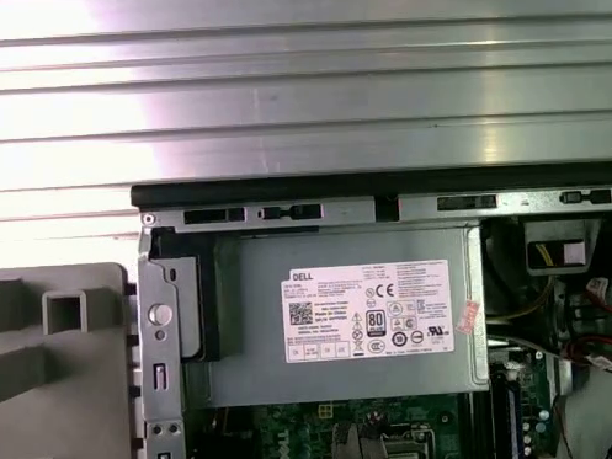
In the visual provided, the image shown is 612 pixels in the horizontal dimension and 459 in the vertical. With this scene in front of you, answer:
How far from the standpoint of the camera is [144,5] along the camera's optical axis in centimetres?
39.8

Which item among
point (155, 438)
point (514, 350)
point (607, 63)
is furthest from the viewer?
point (607, 63)

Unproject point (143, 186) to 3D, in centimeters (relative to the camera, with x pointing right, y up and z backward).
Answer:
(-7.0, 1.8, -21.5)

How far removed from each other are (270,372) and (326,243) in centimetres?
6.4

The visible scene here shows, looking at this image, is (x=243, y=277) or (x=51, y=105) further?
(x=51, y=105)

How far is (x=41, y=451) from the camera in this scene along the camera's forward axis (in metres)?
0.37

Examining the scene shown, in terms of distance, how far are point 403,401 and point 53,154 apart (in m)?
0.33

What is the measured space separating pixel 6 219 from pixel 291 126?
23.4cm

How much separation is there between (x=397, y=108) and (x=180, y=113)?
170mm

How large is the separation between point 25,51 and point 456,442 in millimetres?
451

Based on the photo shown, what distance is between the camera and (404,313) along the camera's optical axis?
0.22m

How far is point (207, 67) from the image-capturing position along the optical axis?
0.39 meters

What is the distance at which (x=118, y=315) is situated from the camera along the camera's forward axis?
14.75 inches

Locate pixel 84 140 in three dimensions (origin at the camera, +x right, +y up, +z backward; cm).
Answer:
(-17.3, 6.9, -39.1)

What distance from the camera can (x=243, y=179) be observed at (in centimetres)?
21.7

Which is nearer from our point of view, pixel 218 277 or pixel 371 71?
pixel 218 277

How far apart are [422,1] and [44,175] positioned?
0.33 metres

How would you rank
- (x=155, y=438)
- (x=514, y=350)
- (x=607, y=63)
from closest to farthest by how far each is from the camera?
(x=155, y=438) → (x=514, y=350) → (x=607, y=63)

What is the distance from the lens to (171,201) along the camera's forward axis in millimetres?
215

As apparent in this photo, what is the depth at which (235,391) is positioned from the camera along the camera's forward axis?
0.723 feet

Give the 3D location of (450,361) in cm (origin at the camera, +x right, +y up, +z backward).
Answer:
(6.6, -6.1, -21.9)

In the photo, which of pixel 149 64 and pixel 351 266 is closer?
pixel 351 266

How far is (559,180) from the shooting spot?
0.702 ft
